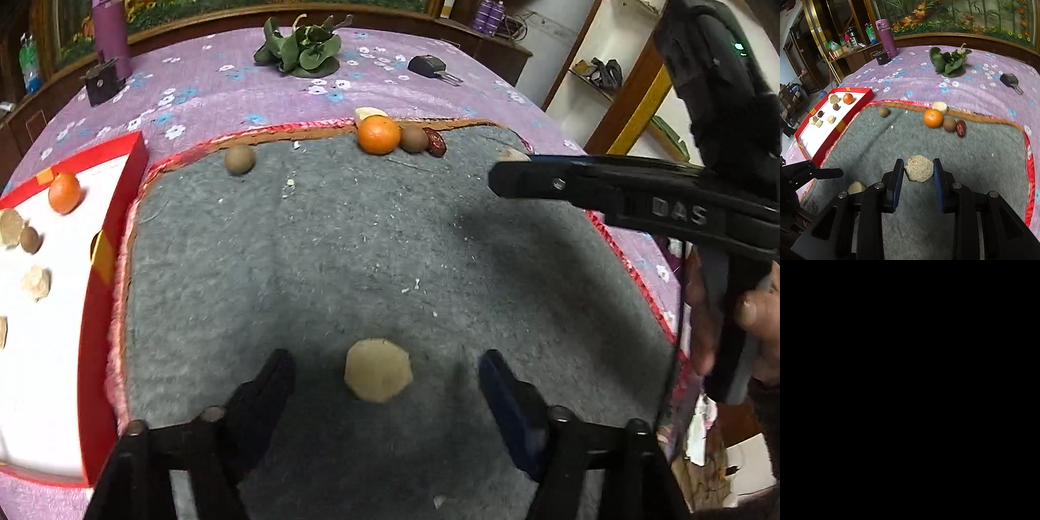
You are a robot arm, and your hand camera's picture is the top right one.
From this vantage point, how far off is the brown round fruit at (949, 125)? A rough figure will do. 20 centimeters
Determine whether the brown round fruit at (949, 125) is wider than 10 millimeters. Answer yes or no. yes
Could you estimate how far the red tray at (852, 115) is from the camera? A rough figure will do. 28 centimeters
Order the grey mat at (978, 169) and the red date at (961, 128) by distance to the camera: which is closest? the grey mat
